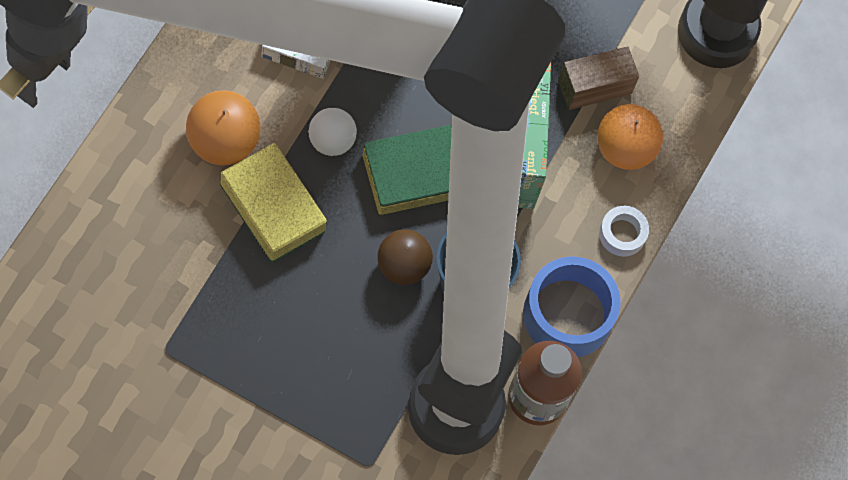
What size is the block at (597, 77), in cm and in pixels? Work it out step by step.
True size ≈ 8.4 cm
Edge pixels: (560, 87), (636, 68)
Apparent size = √((636 - 560)² + (87 - 68)²) = 78 px
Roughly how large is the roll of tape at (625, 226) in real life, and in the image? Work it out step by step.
True size ≈ 5.3 cm
Edge pixels: (612, 253), (634, 209)
Apparent size = √((634 - 612)² + (253 - 209)²) = 49 px
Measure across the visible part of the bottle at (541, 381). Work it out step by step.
True size ≈ 5.9 cm
Edge pixels: (517, 369), (571, 396)
Apparent size = √((571 - 517)² + (396 - 369)²) = 60 px
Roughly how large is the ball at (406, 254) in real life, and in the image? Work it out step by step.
True size ≈ 5.6 cm
Edge pixels: (385, 276), (424, 237)
Apparent size = √((424 - 385)² + (276 - 237)²) = 55 px
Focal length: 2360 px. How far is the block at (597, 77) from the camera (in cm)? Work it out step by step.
Depth = focal length × true size / apparent size = 2360 × 8.4 / 78 = 254.2 cm
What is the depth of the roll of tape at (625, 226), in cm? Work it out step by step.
Depth = focal length × true size / apparent size = 2360 × 5.3 / 49 = 255.3 cm
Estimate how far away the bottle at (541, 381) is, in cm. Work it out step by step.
Depth = focal length × true size / apparent size = 2360 × 5.9 / 60 = 232.1 cm
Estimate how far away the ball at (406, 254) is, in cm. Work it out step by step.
Depth = focal length × true size / apparent size = 2360 × 5.6 / 55 = 240.3 cm
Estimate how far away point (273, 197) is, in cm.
242.0
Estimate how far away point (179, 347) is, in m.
2.391
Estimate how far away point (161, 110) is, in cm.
248.2
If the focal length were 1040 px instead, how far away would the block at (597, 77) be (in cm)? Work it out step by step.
Depth = focal length × true size / apparent size = 1040 × 8.4 / 78 = 112.0 cm
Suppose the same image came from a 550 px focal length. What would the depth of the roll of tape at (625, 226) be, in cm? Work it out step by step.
Depth = focal length × true size / apparent size = 550 × 5.3 / 49 = 59.5 cm
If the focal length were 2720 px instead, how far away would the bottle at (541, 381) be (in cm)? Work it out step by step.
Depth = focal length × true size / apparent size = 2720 × 5.9 / 60 = 267.5 cm
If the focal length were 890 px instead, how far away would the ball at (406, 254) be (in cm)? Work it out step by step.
Depth = focal length × true size / apparent size = 890 × 5.6 / 55 = 90.6 cm
